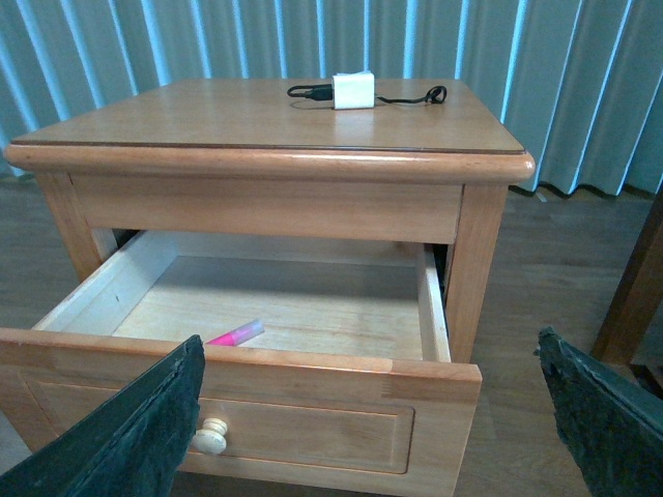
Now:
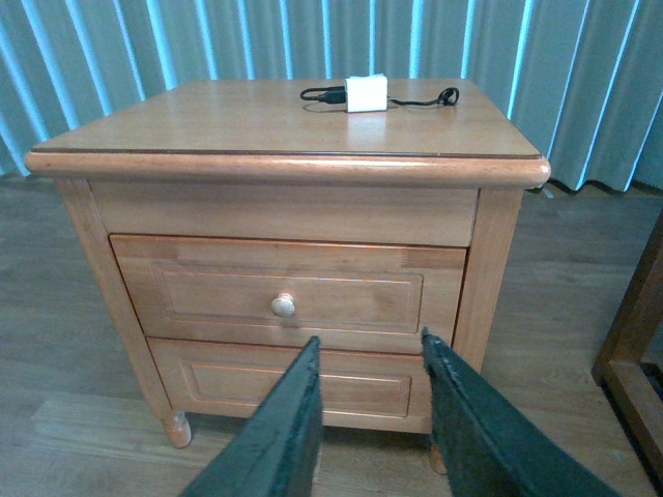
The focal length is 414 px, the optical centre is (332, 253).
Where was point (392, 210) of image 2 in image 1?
[375, 206]
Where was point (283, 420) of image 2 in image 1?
on the gripper
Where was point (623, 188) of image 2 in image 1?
[615, 192]
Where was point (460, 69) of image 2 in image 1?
[454, 73]
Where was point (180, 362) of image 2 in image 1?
hidden
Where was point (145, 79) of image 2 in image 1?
[139, 79]
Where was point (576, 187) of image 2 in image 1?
[569, 191]
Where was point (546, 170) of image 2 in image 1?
[530, 165]
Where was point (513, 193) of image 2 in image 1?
[497, 189]
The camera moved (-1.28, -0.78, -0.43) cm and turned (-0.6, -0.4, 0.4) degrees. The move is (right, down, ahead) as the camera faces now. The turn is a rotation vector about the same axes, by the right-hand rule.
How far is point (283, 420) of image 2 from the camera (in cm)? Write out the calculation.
Same point in image 1: it moves with the camera, so can't triangulate
Depth by eye ≈ 6.9 cm
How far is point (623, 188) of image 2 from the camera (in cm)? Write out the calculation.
Same point in image 1: (615, 192)
Lens distortion: small
Without the rotation = (615, 192) rotated by (0.6, 0.4, -0.4) degrees = (619, 185)
Disparity in x = 619 − 623 = -4 px, too small to triangulate
Depth by eye ≈ 137.8 cm
